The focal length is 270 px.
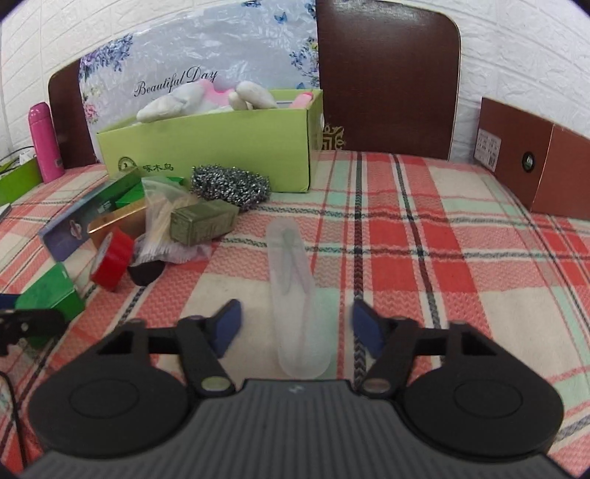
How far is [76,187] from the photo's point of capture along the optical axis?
0.353 meters

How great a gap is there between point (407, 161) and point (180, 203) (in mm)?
284

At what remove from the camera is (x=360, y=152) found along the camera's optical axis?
377 mm

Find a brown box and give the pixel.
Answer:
(535, 166)

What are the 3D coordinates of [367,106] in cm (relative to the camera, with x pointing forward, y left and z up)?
(35.5, -10.2, 19.4)

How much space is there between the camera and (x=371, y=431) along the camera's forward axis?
0.042 m

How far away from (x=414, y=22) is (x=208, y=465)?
454 millimetres

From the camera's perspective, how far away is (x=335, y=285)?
182mm

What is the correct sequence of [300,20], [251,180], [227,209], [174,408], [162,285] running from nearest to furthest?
[174,408] < [162,285] < [227,209] < [251,180] < [300,20]

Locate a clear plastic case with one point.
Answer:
(295,295)

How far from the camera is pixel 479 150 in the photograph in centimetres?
34.5

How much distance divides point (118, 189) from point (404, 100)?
39.5cm

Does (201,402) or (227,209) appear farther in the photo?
(227,209)

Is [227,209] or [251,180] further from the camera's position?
[251,180]

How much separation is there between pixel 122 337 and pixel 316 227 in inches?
7.29

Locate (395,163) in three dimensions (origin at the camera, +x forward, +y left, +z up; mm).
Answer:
(331, -129, 99)

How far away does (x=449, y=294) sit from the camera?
168 mm

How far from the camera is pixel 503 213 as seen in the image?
236mm

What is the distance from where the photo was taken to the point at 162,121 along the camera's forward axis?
24.7 centimetres
